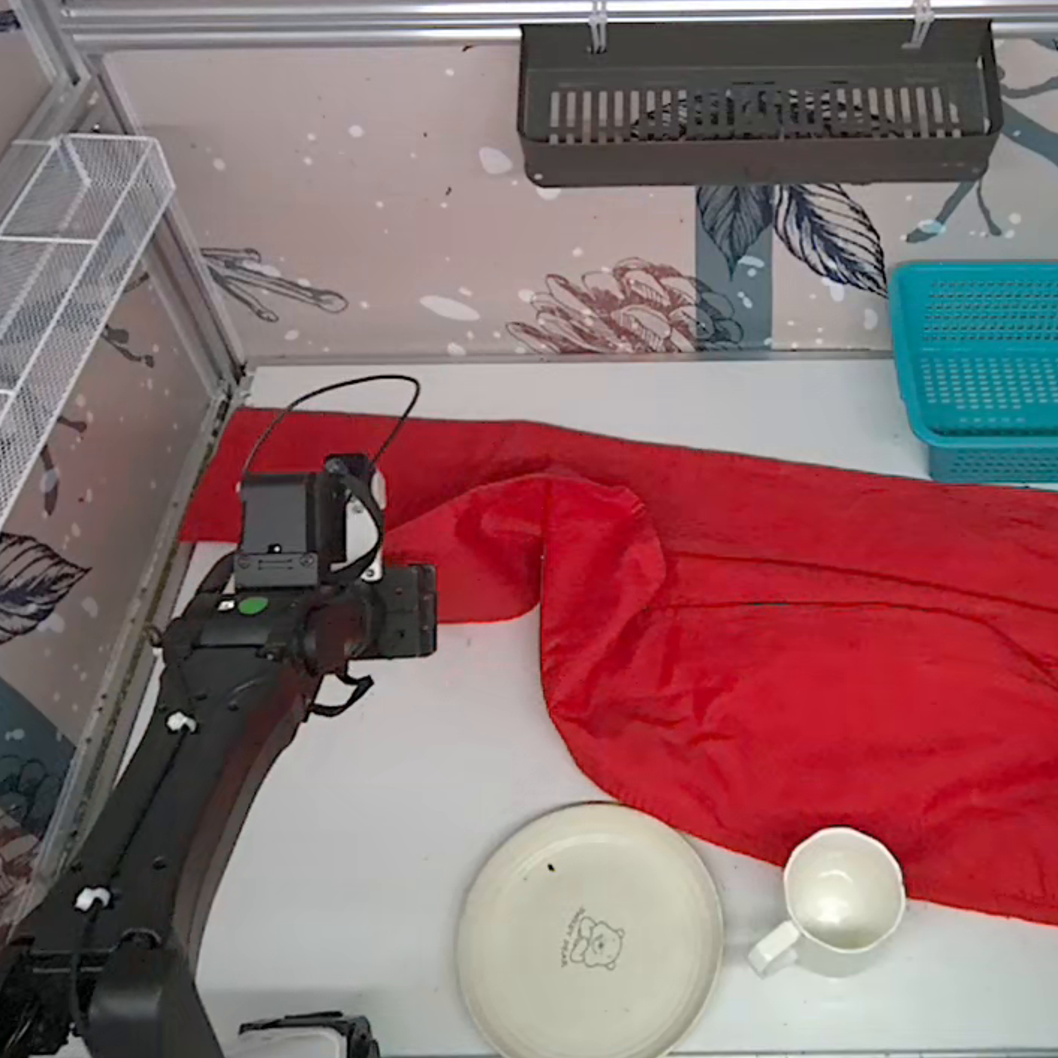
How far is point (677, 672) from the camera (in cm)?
97.7
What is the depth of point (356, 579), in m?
0.744
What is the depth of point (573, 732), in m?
0.907
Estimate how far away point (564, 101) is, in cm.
97.4
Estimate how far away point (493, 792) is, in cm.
91.2
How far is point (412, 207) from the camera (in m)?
1.152
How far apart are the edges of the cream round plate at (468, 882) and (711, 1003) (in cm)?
20.7
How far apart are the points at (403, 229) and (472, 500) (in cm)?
40.1
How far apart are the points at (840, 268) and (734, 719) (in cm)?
53.3
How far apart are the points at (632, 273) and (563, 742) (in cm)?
54.7
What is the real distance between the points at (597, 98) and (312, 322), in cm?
48.8
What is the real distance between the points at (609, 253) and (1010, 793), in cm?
68.9
